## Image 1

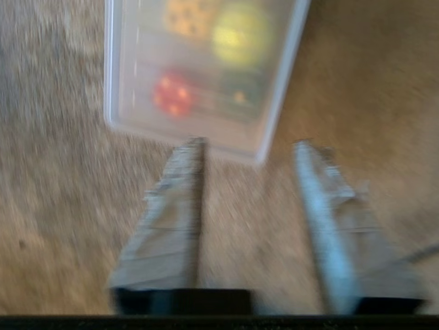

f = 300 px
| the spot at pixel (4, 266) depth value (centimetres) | 60 |
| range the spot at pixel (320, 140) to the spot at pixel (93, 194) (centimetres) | 35 |
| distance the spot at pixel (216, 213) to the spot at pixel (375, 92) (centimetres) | 26 |
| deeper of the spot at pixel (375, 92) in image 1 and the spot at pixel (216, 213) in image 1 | spot at pixel (216, 213) in image 1 |
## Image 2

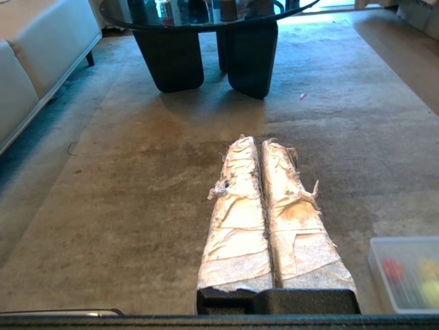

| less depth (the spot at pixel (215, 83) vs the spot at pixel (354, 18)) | spot at pixel (215, 83) |
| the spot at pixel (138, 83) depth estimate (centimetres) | 162 |
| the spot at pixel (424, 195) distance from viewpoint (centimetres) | 88 |
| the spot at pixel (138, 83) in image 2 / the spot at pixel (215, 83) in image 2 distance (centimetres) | 43 |
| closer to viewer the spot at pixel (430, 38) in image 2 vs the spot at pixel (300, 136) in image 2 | spot at pixel (300, 136) in image 2 |
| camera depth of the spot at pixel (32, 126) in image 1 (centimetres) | 46 |
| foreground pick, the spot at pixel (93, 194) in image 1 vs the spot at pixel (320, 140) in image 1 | spot at pixel (320, 140) in image 1 |
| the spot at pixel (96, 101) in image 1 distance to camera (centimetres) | 41 |
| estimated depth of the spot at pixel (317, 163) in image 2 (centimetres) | 102 |
